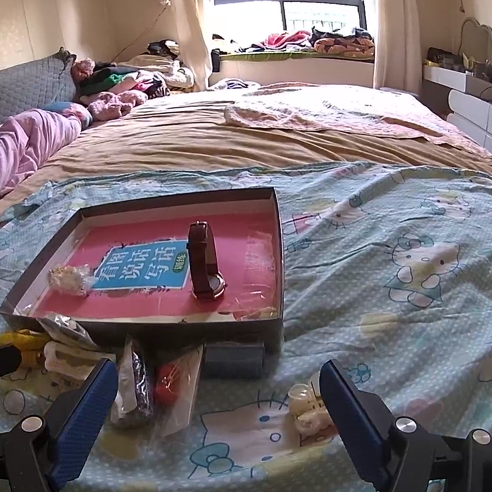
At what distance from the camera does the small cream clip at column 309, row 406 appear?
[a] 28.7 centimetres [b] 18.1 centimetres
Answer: [b]
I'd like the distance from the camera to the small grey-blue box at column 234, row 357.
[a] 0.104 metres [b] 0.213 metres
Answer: [b]
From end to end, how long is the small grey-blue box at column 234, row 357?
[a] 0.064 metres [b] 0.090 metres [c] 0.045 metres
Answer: [c]
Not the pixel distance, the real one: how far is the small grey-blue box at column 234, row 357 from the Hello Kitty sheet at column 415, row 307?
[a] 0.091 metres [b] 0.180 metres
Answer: [b]
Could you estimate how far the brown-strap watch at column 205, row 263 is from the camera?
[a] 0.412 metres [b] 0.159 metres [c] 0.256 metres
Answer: [c]
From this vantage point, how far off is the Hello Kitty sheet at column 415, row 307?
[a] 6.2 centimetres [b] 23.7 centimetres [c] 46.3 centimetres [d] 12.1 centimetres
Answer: [b]
